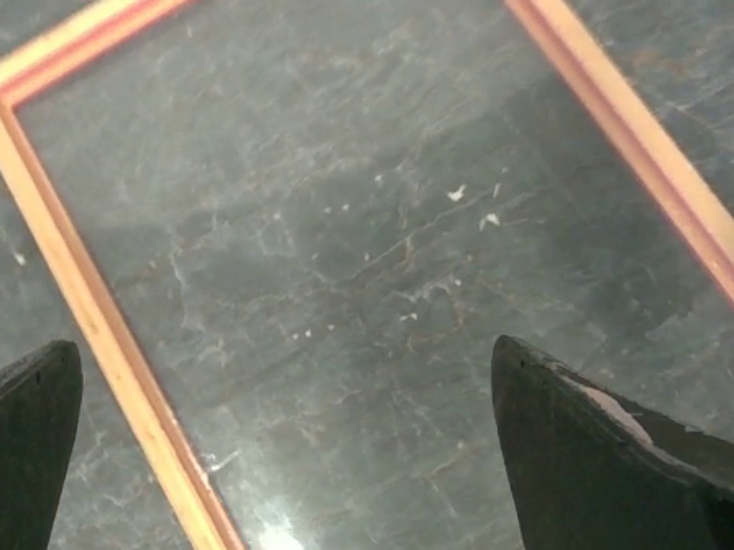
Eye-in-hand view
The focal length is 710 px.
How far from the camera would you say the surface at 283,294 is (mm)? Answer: 410 millimeters
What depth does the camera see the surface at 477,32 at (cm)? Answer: 43.8 centimeters
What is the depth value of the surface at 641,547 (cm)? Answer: 8.9 centimeters
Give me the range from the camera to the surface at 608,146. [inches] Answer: 16.7 inches
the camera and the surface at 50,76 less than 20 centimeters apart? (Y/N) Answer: N
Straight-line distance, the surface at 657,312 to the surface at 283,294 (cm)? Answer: 20.7 centimeters
